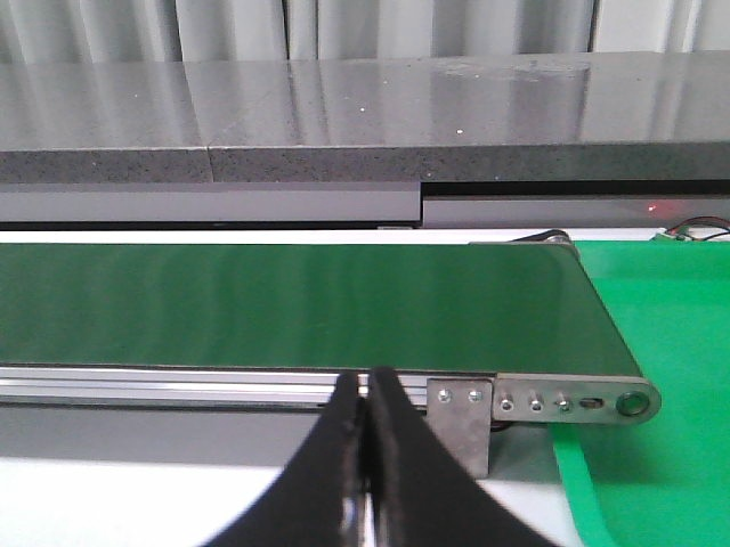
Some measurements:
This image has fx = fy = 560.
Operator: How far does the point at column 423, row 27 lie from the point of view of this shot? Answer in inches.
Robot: 46.2 in or so.
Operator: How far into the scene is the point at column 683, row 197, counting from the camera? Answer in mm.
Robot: I'd estimate 594 mm.
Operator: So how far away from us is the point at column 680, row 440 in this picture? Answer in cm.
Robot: Roughly 33.8 cm.
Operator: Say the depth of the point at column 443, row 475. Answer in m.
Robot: The camera is 0.075 m from the point at column 443, row 475.
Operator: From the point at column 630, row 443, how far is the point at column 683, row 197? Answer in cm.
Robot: Close to 35.8 cm.
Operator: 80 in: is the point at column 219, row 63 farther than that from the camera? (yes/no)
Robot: no
